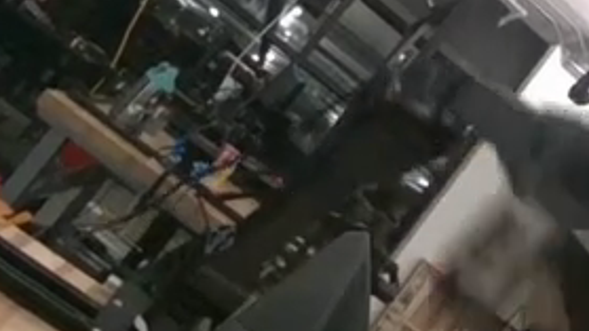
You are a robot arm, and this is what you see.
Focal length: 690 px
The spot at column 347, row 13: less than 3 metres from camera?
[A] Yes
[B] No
[B] No
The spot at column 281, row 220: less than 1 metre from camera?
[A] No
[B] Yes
[B] Yes
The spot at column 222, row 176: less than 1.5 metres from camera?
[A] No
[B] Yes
[A] No
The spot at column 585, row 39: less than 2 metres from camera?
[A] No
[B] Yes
[A] No
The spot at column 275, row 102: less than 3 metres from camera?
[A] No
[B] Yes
[A] No
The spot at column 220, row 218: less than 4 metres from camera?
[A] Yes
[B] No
[A] Yes
